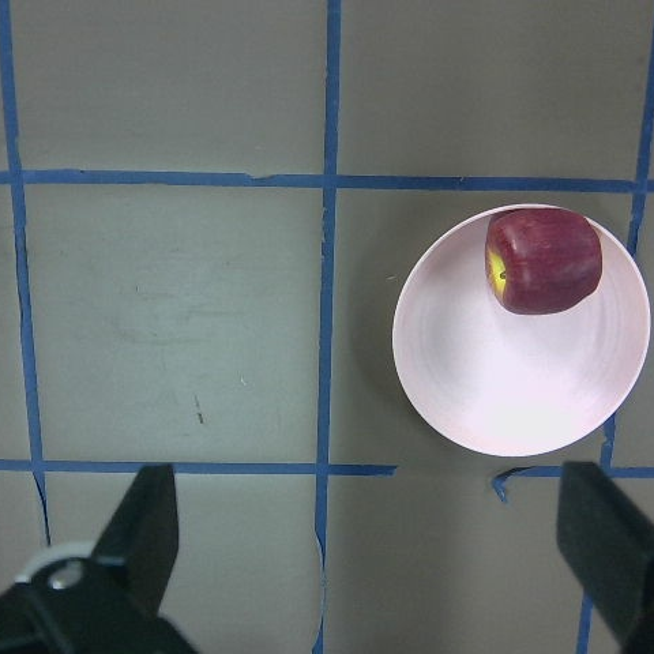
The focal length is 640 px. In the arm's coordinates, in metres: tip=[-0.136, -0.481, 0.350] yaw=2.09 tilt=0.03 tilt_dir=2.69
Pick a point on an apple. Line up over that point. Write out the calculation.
Apple: at (544, 259)
Going straight down, the gripper lands at: (332, 291)
Error right in the image ≈ 0.138 m
Error up in the image ≈ 0.030 m
Image right, in the arm's axes = (cos(yaw), sin(yaw)) = (cos(2.09), sin(2.09)) = (-0.496, 0.868)
Image up, in the arm's axes = (-sin(yaw), cos(yaw)) = (-0.868, -0.496)
Move = error right * image right + error up * image up = 0.138 * (-0.496, 0.868) + 0.030 * (-0.868, -0.496) = (-0.094, 0.105) m
Goal = tip + move = (-0.136, -0.481) + (-0.094, 0.105) = (-0.230, -0.376) m
Length of the move = sqrt((-0.094)^2 + 0.105^2) = 0.141 m
Lined up already (within 0.02 m)? 0.141 >= 0.02, so no
